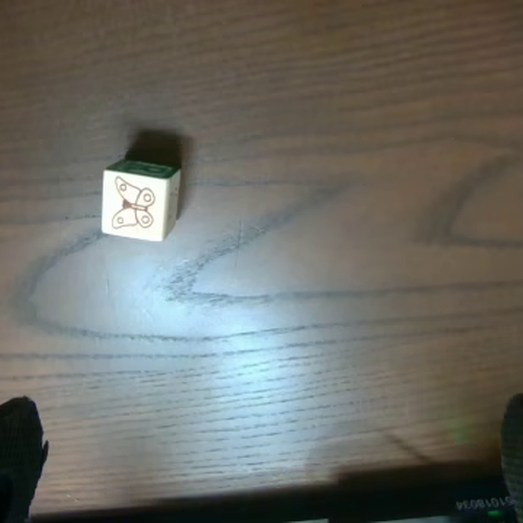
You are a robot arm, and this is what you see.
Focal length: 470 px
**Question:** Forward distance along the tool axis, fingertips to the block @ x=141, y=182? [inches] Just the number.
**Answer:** 5.3

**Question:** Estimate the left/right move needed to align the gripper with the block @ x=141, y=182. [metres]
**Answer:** 0.056 to the left

